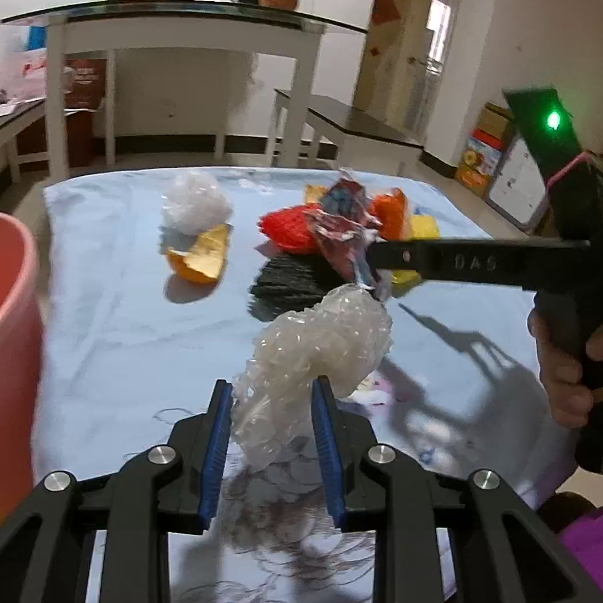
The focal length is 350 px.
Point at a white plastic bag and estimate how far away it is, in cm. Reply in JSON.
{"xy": [195, 205], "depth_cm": 28.4}
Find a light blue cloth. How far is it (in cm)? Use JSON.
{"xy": [138, 345], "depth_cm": 20.4}
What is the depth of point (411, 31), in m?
2.52
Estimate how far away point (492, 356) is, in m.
0.24
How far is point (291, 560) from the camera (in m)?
0.12
